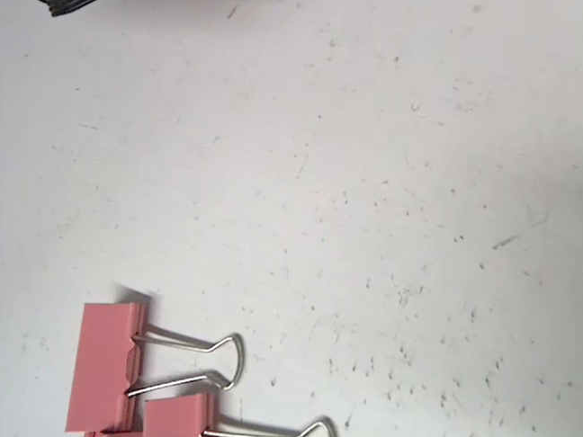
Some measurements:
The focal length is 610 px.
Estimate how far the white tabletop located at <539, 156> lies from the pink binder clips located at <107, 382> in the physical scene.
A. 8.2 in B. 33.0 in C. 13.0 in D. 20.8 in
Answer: A. 8.2 in
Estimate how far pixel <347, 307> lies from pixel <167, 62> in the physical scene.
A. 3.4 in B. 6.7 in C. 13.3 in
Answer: B. 6.7 in
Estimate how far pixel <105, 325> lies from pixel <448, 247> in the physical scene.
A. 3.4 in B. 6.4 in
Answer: B. 6.4 in
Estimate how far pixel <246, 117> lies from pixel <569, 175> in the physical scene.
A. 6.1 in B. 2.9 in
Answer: A. 6.1 in
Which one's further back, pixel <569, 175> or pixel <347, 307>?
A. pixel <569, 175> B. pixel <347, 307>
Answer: B. pixel <347, 307>
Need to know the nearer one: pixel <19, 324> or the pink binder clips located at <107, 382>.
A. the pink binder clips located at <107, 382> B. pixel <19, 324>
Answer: A. the pink binder clips located at <107, 382>
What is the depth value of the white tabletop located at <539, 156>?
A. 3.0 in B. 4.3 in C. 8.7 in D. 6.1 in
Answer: C. 8.7 in
